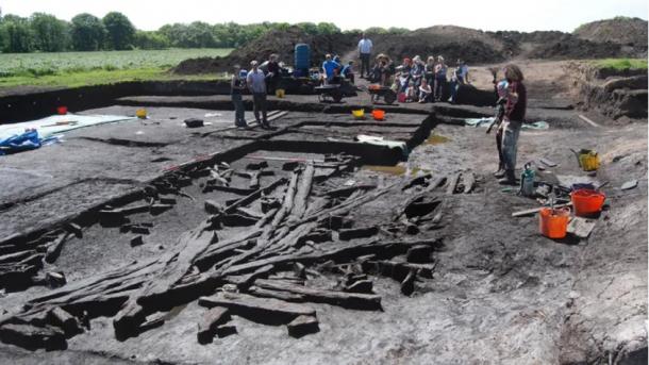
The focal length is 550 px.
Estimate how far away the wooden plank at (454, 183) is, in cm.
1013.3
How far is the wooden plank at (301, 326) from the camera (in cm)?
546.9
